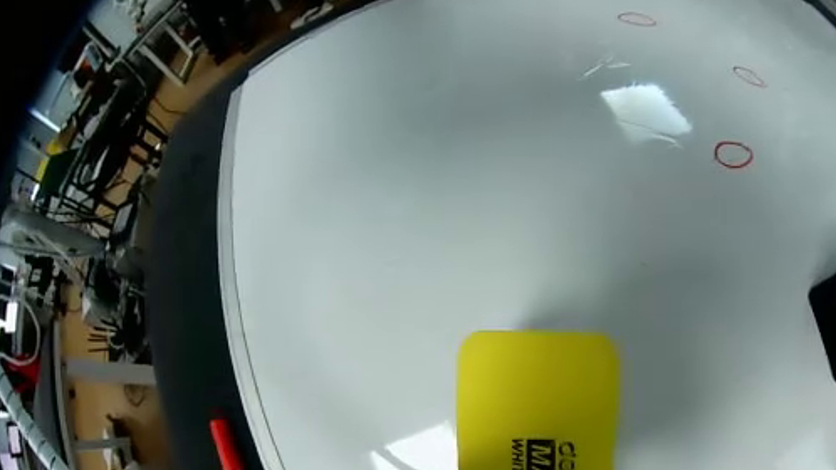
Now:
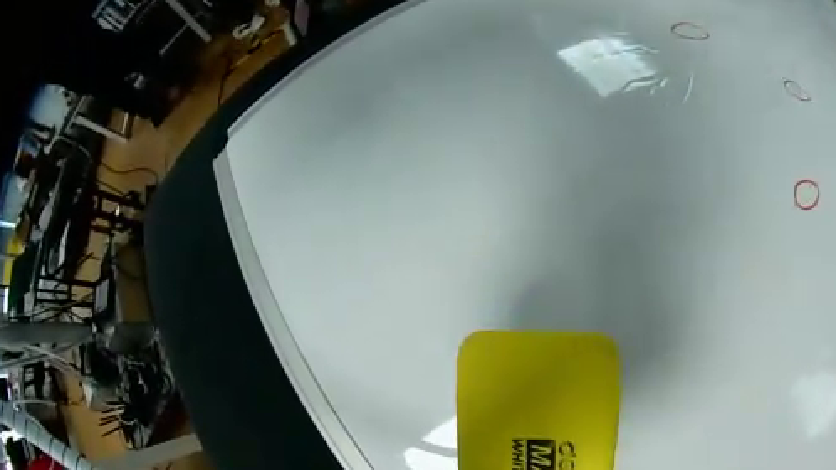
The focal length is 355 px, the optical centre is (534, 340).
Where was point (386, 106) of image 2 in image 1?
[355, 63]
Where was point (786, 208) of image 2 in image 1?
[698, 160]
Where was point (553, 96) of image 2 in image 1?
[476, 58]
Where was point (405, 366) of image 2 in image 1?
[291, 244]
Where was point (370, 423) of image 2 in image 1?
[253, 289]
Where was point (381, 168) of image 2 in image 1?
[332, 104]
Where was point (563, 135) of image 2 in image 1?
[471, 83]
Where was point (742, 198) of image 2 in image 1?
[640, 141]
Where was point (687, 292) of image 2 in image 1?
[548, 209]
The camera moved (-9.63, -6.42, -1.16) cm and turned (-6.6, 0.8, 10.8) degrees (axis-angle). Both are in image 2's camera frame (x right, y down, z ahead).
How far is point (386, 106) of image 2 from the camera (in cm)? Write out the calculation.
In image 1: (355, 63)
Lens distortion: too large to triangulate
Depth ≈ 17.9 cm
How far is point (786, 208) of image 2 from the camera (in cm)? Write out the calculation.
In image 1: (698, 160)
Lens distortion: too large to triangulate
Depth ≈ 18.7 cm
